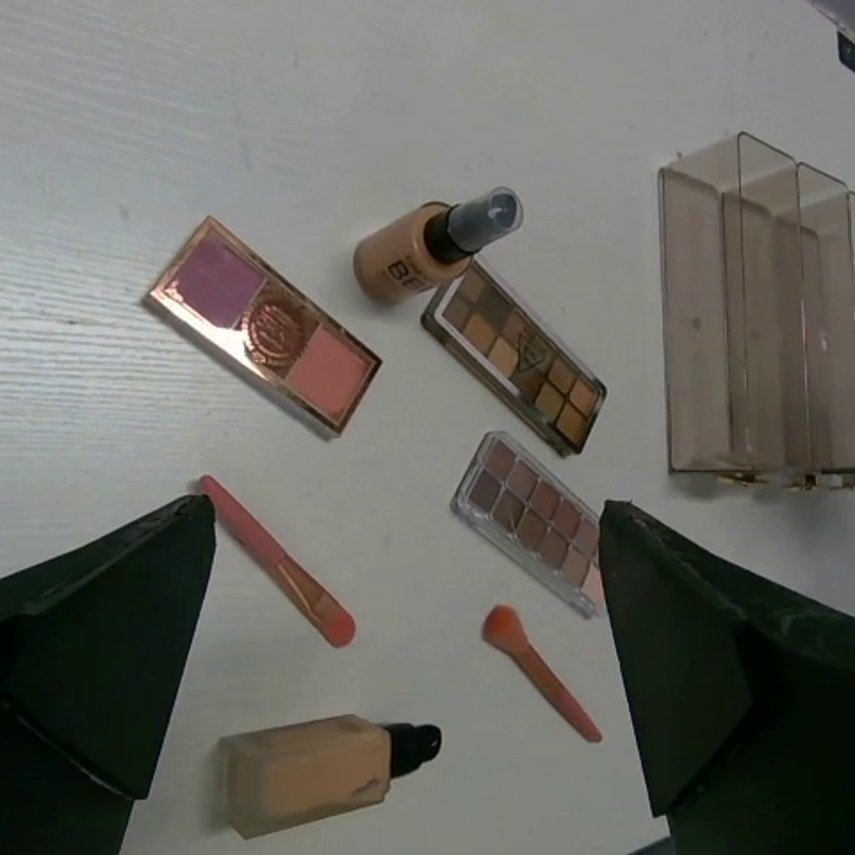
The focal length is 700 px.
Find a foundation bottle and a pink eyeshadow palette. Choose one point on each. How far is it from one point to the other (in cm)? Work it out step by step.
Foundation bottle: at (424, 250), depth ≈ 31.2 cm
Pink eyeshadow palette: at (218, 289), depth ≈ 30.3 cm
Offset in the image plane ≈ 9.2 cm
Depth offset = 31.2 - 30.3 = 0.9 cm
Straight-line distance = √(offset in the image plane² + depth offset²) = √(9.2² + 0.9²) = 9.2 cm
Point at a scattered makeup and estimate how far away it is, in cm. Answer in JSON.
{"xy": [474, 316], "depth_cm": 38.8}
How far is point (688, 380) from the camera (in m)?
0.501
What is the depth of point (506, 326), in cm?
40.1
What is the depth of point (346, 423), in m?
0.332
